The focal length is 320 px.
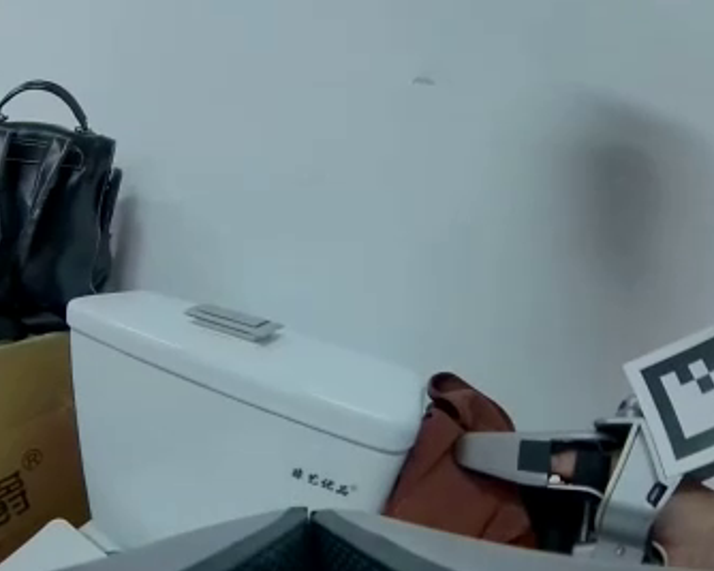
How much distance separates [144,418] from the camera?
0.767 feet

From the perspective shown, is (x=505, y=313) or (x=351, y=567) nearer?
(x=351, y=567)

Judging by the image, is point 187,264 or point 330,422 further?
point 187,264

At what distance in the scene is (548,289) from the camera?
1.219ft

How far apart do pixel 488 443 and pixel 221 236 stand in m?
0.424

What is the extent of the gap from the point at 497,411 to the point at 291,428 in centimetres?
16.3

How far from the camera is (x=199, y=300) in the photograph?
46.1cm

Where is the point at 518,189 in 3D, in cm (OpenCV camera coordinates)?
(19.1, -11.8, 37.7)

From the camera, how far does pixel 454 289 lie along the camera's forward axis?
0.392m

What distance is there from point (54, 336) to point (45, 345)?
1.7cm

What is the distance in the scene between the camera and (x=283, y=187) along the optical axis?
1.414 feet

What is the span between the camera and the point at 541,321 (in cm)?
37.3

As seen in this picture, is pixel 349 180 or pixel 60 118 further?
pixel 60 118

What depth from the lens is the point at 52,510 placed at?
28.5 cm

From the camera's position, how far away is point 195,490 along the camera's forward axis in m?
0.225

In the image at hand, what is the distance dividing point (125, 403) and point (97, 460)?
120 mm

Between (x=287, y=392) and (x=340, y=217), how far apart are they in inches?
10.55

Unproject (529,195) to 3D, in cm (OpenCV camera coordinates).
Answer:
(20.3, -11.1, 37.5)

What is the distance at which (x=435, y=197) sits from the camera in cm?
39.5

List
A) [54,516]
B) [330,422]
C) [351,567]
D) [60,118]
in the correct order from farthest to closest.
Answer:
[60,118] → [54,516] → [330,422] → [351,567]

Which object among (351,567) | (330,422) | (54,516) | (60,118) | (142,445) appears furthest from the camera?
(60,118)

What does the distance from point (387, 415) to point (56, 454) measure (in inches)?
19.91

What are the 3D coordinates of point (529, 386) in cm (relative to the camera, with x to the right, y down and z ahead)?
(21.9, 11.7, 37.5)
